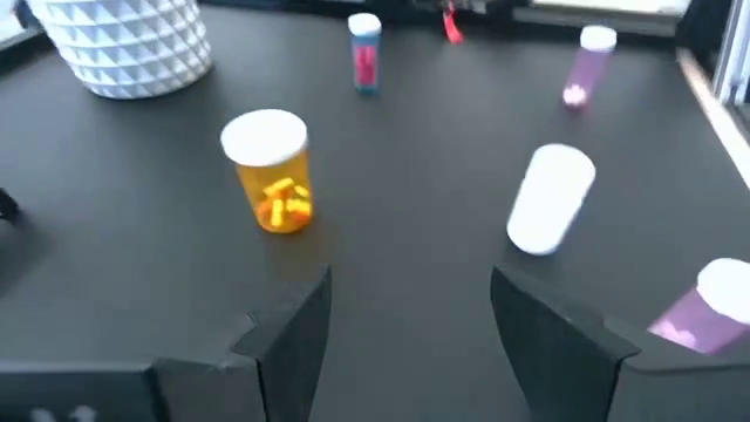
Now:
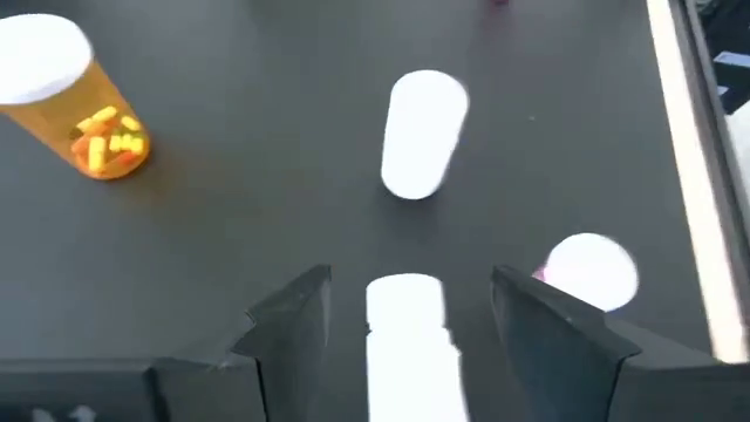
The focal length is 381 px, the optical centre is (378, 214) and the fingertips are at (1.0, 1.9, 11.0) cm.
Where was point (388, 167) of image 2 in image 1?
[514, 223]
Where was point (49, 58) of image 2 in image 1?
[277, 140]
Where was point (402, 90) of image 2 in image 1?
[539, 161]
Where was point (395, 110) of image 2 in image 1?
[530, 177]
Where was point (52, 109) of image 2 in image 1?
[263, 175]
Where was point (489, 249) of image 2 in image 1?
[614, 297]
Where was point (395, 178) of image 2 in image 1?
[520, 233]
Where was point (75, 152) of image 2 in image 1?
[261, 211]
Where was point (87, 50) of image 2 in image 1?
[300, 136]
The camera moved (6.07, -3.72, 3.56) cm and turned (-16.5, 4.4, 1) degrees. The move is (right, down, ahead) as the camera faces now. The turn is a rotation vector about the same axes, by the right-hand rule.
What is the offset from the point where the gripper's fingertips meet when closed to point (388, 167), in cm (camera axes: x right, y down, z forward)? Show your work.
In image 1: (514, 223)
Lens distortion: small
Without the rotation = (514, 223) rotated by (16.5, -4.4, -1) degrees = (485, 110)
Parallax in x = 485 - 388 = 97 px
Pixels from centre = 485 - 378 = 107 px
Depth = (focal length × move right - pixels from centre × move ahead) / parallax = (381 × 6.07 - 107 × 3.56) / 97 = (2312.67 - 380.92) / 97 = 1931.75 / 97 = 19.9 cm
Right of the camera = (x - centre x) × depth / focal length = (388 - 378) × 19.9 / 381 = 0.5 cm
Down from the camera = (y - centre y) × depth / focal length = (167 - 214) × 19.9 / 381 = -2.5 cm
Offset = (right, down, depth) - fingertips = (0.5, -2.5, 19.9) - (1.0, 1.9, 11.0) = (-0.5, -4.4, 8.9) cm
Is that point where the fingertips would close? no
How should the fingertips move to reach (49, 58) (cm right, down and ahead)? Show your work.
In image 1: (277, 140)
Lens distortion: small
Without the rotation = (277, 140) rotated by (16.5, -4.4, -1) degrees = (229, 14)
Parallax in x = 229 - 49 = 180 px
Pixels from centre = 229 - 378 = -149 px
Depth = (focal length × move right - pixels from centre × move ahead) / parallax = (381 × 6.07 - (-149) × 3.56) / 180 = (2312.67 - (-530.44)) / 180 = 2843.11 / 180 = 15.8 cm
Right of the camera ≈ -13.8 cm
Down from the camera ≈ -6.6 cm
Offset = (right, down, depth) - fingertips = (-13.8, -6.6, 15.8) - (1.0, 1.9, 11.0) = (-14.8, -8.5, 4.8) cm
Is that point where the fingertips would close? no
